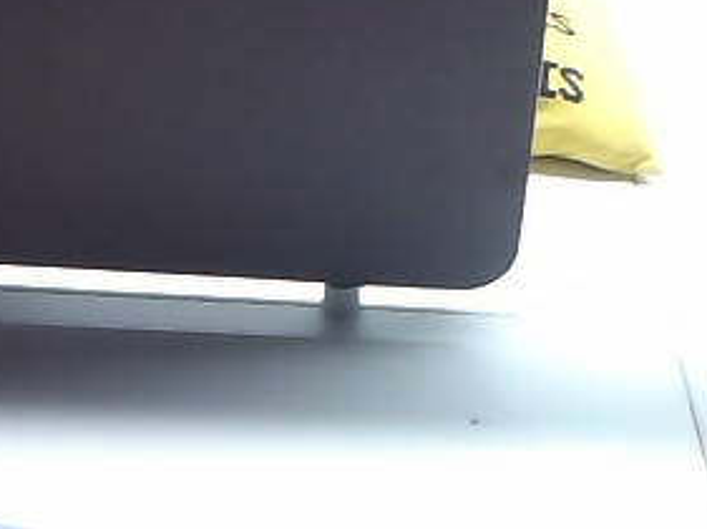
> Please report the distance between the lens and point (423, 494). Roughly is fine.
About 23 inches
> Along the viewing direction, how far away is point (200, 401)? Roughly is fine.
About 25 inches
> Looking at this photo, what's the depth of point (56, 336)? Roughly is fine.
About 27 inches
> Tell which is farther away: point (595, 134) or point (494, 205).
Point (595, 134)
> What is the direct line distance between point (617, 507) and point (56, 336)? Roughly is fine.
About 13 inches
> Looking at this photo, what's the depth of point (396, 303)? Roughly is fine.
About 28 inches
> If I'm looking through this camera, how far away is point (617, 507)? Roughly is fine.
About 22 inches
